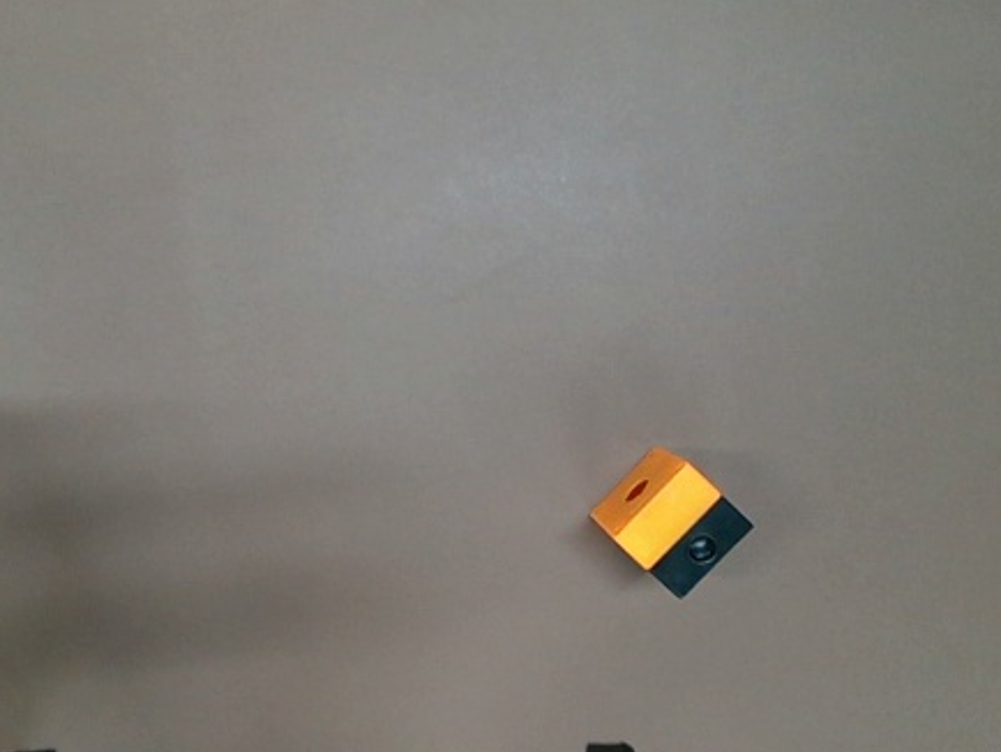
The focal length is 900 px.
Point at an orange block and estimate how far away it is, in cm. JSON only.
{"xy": [665, 492], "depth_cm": 59.0}
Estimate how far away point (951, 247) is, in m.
0.633
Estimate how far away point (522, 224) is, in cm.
63.6
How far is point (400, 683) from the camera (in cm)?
69.2
